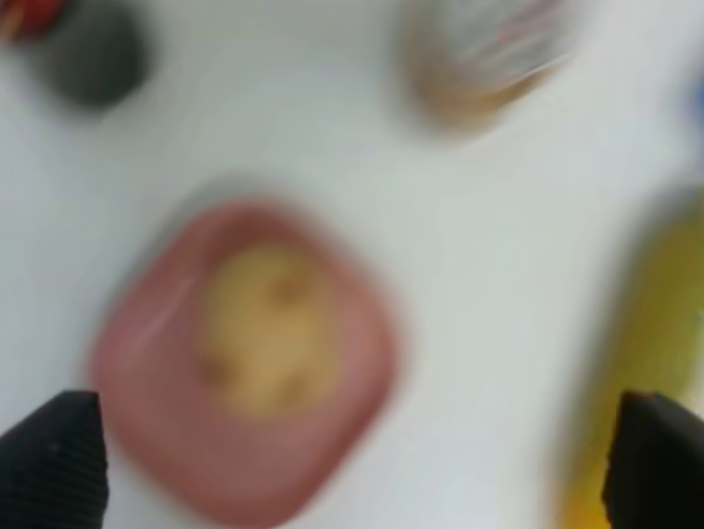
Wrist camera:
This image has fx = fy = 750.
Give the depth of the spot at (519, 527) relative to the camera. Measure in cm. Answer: 37.4 cm
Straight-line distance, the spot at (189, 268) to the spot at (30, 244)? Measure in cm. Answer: 8.1 cm
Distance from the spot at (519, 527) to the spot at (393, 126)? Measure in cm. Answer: 20.7 cm
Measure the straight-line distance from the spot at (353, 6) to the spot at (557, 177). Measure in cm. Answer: 13.3 cm
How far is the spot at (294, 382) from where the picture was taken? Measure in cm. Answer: 35.8 cm
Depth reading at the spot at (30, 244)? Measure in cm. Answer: 37.5 cm
